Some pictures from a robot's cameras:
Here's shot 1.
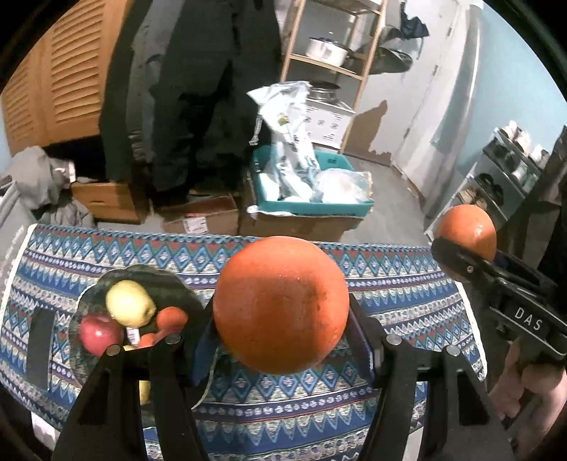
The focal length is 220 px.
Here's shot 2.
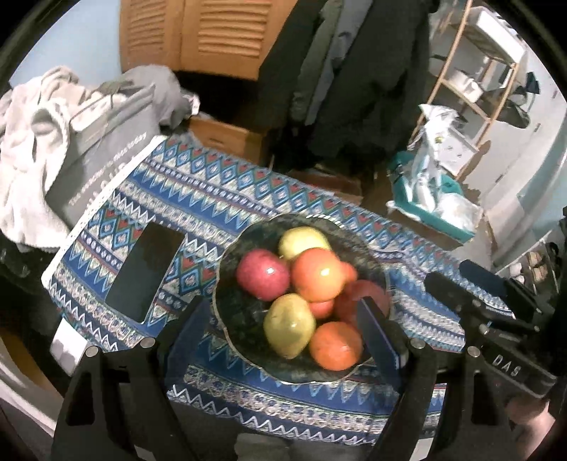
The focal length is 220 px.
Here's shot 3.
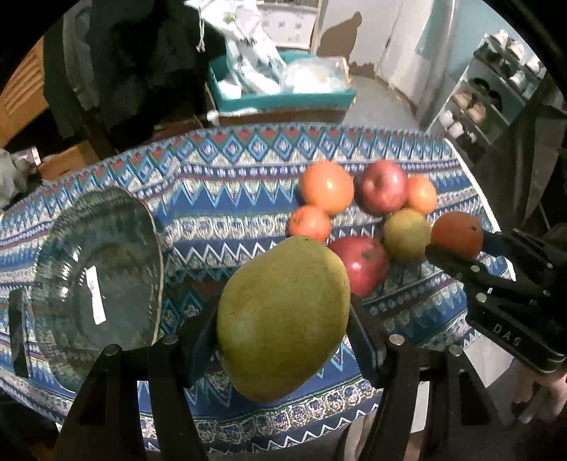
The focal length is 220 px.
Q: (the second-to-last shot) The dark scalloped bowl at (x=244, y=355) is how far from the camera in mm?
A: 231 millimeters
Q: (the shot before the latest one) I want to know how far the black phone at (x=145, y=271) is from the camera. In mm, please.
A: 275 millimeters
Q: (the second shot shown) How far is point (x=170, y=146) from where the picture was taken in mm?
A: 400 millimeters
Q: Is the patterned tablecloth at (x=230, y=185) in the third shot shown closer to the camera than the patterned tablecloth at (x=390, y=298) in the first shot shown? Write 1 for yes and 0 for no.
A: 1
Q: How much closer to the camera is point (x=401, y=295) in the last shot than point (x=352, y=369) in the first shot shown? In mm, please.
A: 59 millimeters
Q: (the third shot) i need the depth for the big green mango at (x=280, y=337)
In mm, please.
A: 75 millimeters
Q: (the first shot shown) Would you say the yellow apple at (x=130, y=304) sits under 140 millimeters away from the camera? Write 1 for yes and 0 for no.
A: 0
